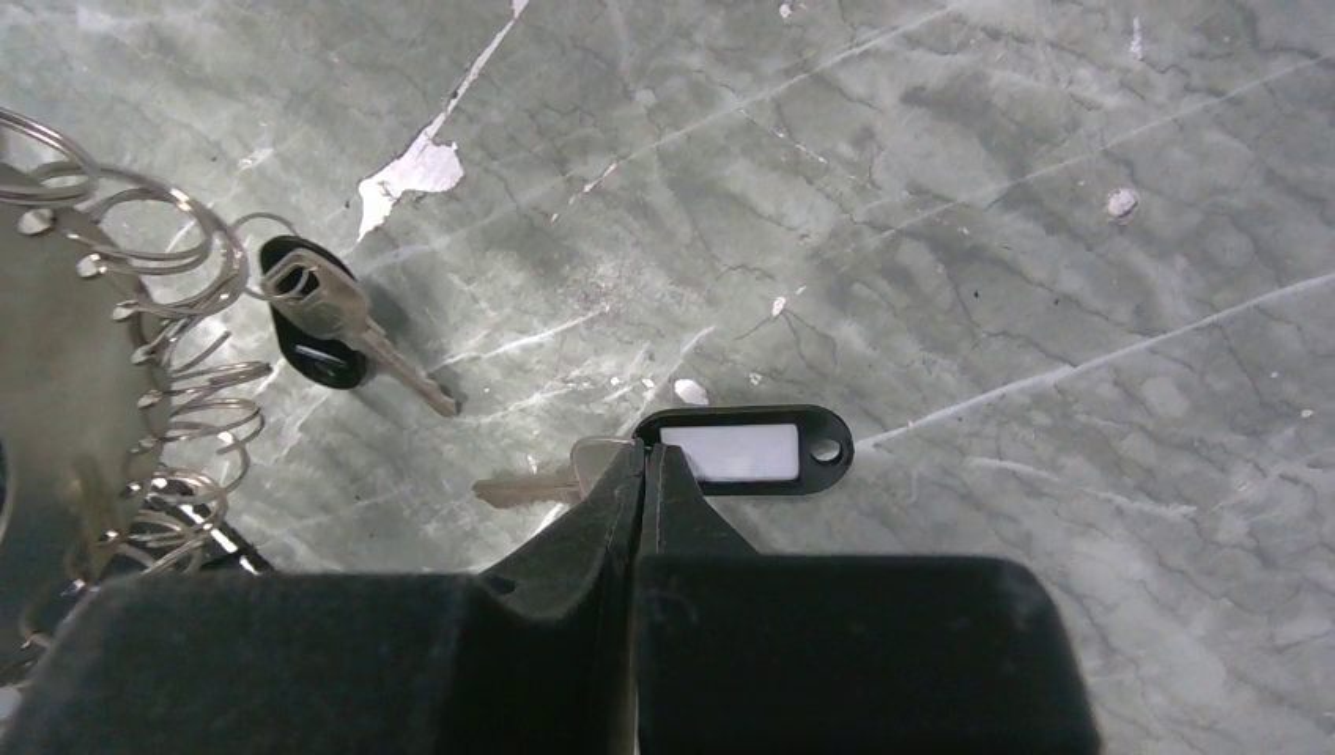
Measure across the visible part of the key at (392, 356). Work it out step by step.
Actual size ≈ 5.2 cm
Edges: (278, 263), (457, 409)
Size in the image = √((457 − 278)² + (409 − 263)²) = 231 px
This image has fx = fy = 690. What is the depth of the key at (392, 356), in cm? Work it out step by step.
Depth = focal length × actual size / size in the image = 690 × 5.2 / 231 = 15.5 cm
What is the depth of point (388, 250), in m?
0.166
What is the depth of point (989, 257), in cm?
13.8
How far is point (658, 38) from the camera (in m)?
0.140
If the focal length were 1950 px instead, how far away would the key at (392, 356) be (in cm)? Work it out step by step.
Depth = focal length × actual size / size in the image = 1950 × 5.2 / 231 = 43.9 cm
